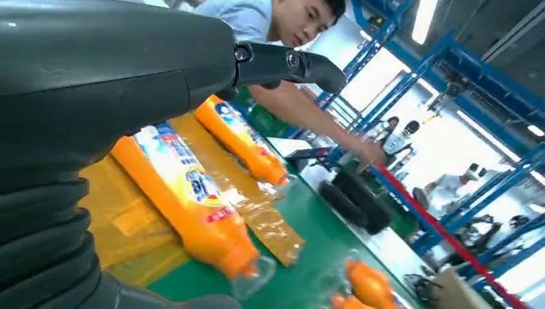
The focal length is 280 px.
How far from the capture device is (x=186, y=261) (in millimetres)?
331

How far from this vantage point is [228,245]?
0.32m

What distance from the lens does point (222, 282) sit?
0.35 metres

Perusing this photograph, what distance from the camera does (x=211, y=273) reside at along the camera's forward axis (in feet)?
1.14

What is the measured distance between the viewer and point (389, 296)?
51.8 centimetres
